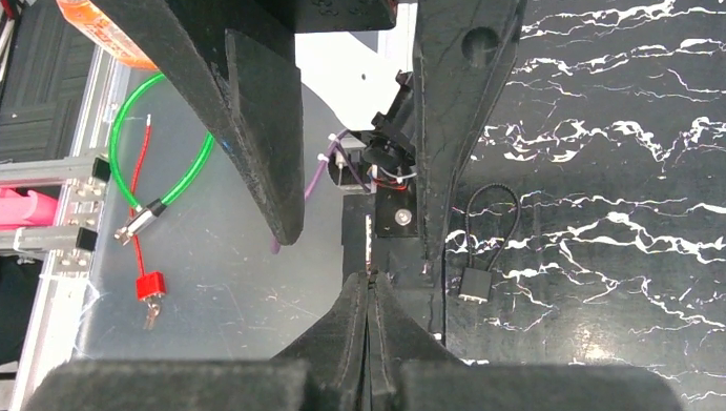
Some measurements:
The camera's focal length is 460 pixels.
The range from the camera to the spot at (324, 49) is 38.5 centimetres.
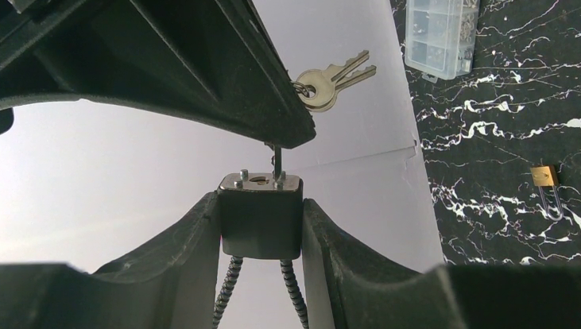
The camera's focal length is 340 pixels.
The range from the camera to the spot at (179, 24) is 10.2 centimetres.
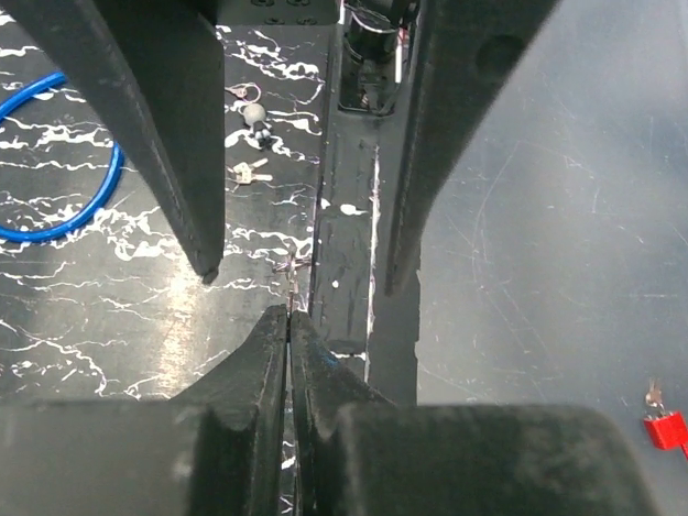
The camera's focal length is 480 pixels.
The range from the camera to the spot at (531, 35) is 8.2 centimetres.
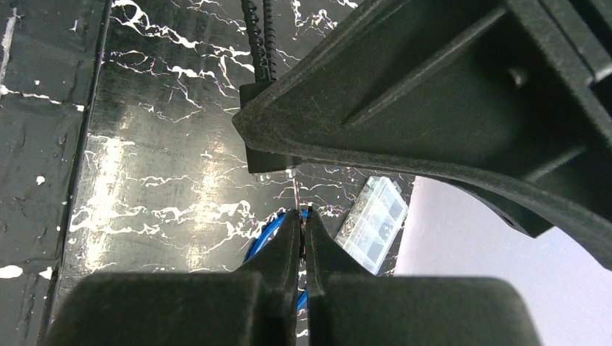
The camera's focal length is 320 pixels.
The range from the camera to the spot at (437, 210) is 78.4 centimetres.
